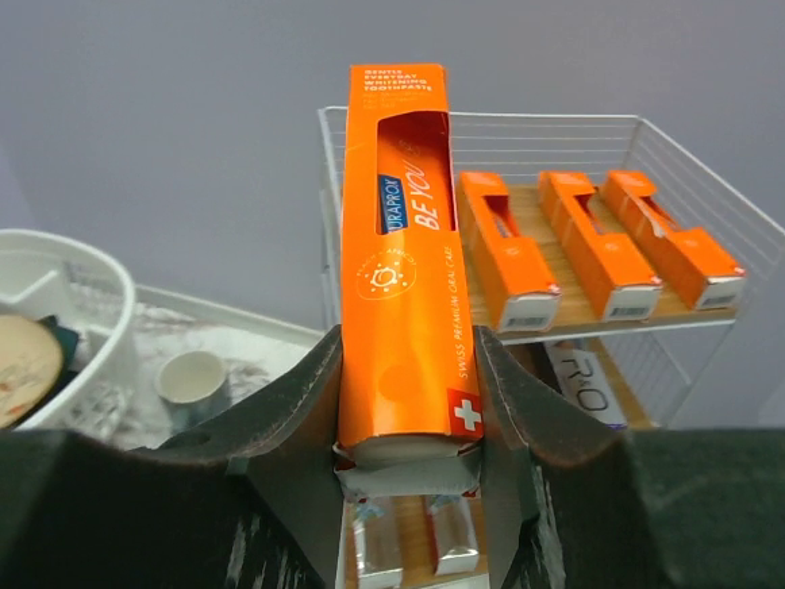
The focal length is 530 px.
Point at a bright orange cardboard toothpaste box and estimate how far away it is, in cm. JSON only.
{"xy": [410, 378], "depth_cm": 11.0}
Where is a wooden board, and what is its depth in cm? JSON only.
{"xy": [577, 319], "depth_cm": 36.6}
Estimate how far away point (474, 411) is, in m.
0.111
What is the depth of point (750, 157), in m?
0.568
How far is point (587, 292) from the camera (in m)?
0.385
